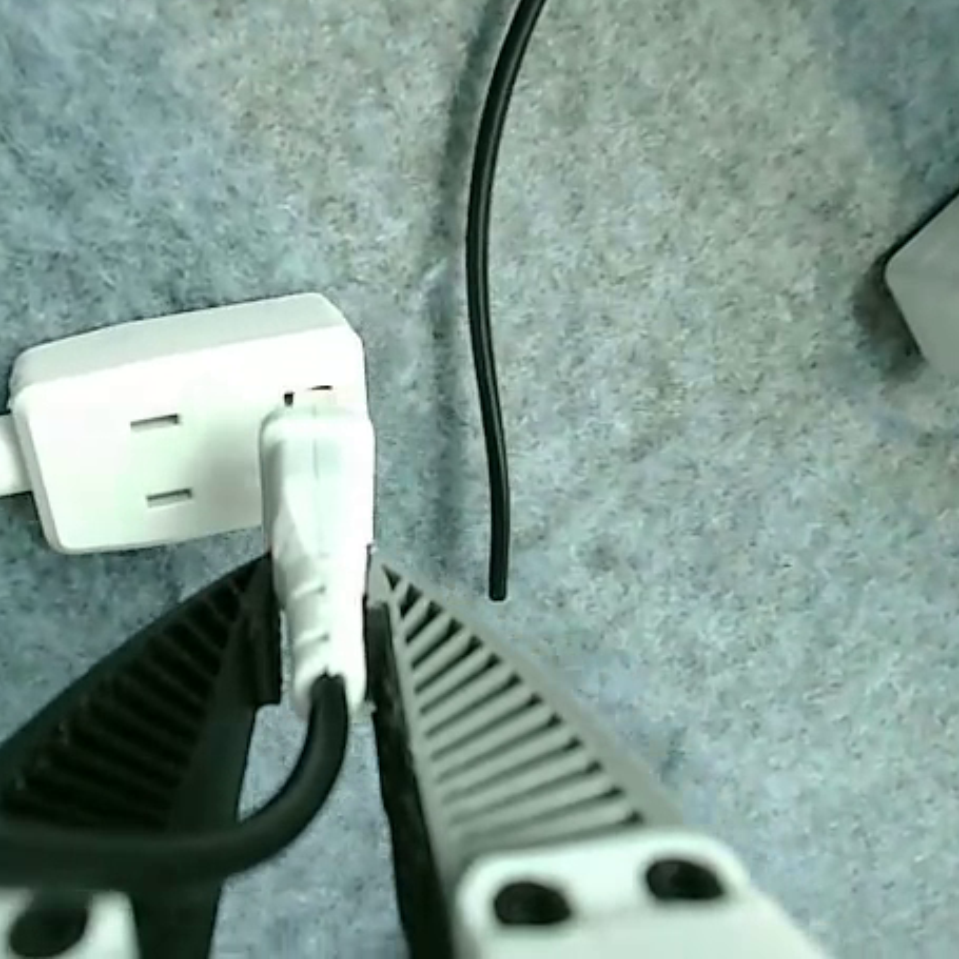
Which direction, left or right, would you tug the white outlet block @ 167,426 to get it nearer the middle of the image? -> Right.
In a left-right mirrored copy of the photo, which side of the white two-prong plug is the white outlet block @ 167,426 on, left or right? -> Right.
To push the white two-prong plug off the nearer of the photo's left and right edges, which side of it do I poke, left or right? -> Right.
